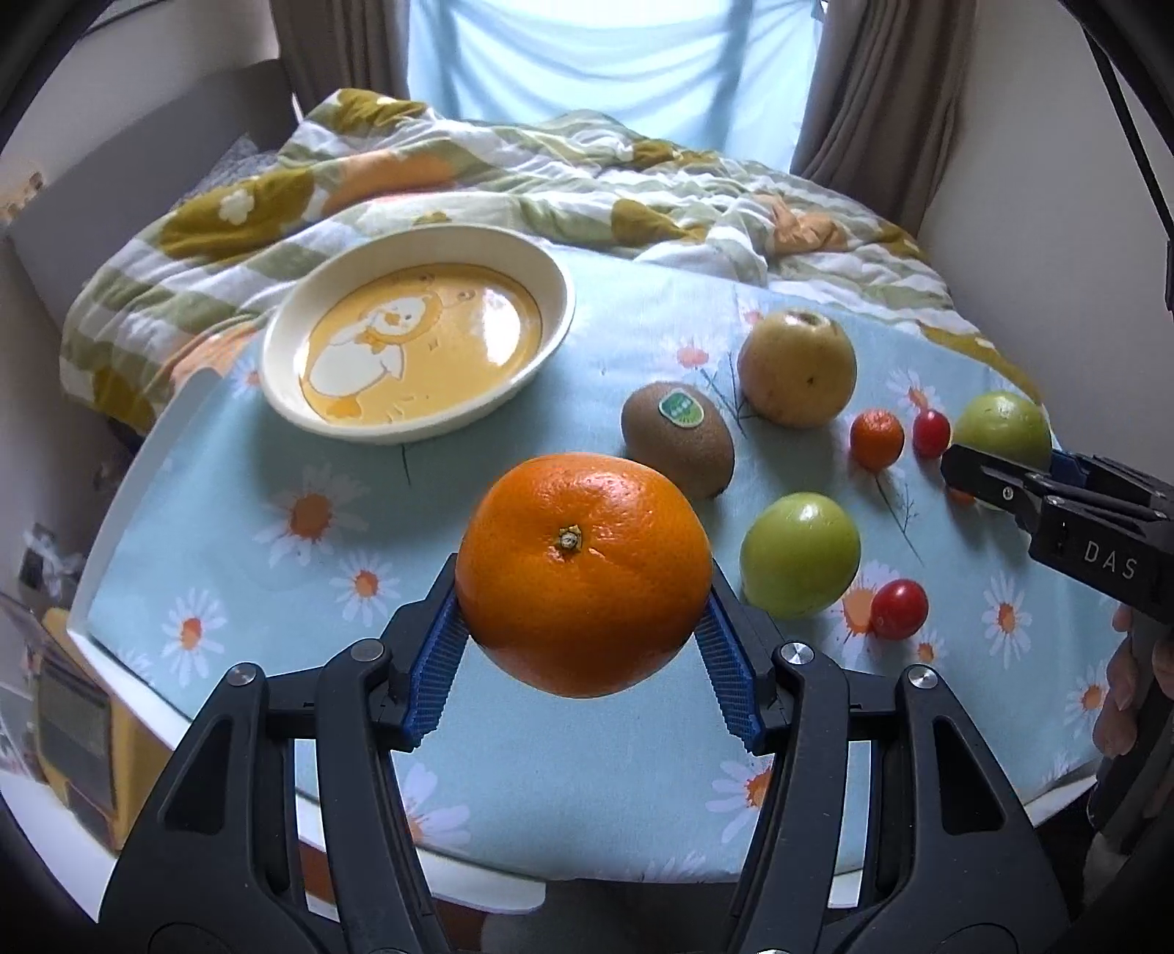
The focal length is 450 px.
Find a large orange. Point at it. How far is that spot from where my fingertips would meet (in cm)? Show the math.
Where the fingertips would meet: pixel (583, 566), depth ≈ 13.1 cm
Large orange: pixel (585, 571), depth ≈ 8.0 cm
Forward = object depth − fingertip depth = 8.0 − 13.1 = -5.1 cm
Right of the fingertips ≈ 0.0 cm
Down from the fingertips ≈ -1.3 cm
Straight-line distance = √(forward² + right² + down²) = √((-5.1)² + 0.0² + (-1.3)²) = 5.3 cm
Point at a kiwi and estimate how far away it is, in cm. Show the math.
Pixel: (666, 439)
Edges: (627, 398), (732, 470)
Apparent span = √((732 − 627)² + (470 − 398)²) = 127 px
True span ≈ 6.2 cm
Depth = focal length × true span ÷ apparent span = 450 × 6.2 ÷ 127 = 22.0 cm
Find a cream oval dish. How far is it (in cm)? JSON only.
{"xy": [417, 329], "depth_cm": 27.2}
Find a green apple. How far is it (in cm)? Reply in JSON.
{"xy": [800, 551], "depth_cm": 15.6}
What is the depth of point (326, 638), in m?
0.166
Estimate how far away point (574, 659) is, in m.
0.079
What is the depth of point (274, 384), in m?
0.209
